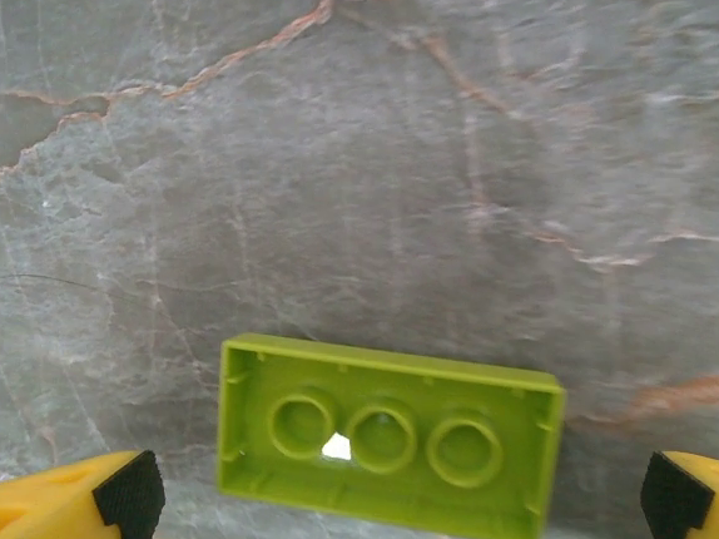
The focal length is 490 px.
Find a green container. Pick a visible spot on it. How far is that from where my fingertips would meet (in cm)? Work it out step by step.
Where the fingertips would meet: pixel (401, 474), depth ≈ 9.3 cm
Green container: pixel (454, 439), depth ≈ 9.4 cm
Forward = object depth - fingertip depth = 9.4 - 9.3 = 0.1 cm
Right of the fingertips ≈ 1.0 cm
Down from the fingertips ≈ -0.7 cm
Distance = sqrt(forward^2 + right^2 + down^2) = sqrt(0.1^2 + 1.0^2 + (-0.7)^2) = 1.2 cm
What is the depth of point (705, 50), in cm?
8.9
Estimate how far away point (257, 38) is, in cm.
10.0
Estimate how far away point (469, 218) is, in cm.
9.8
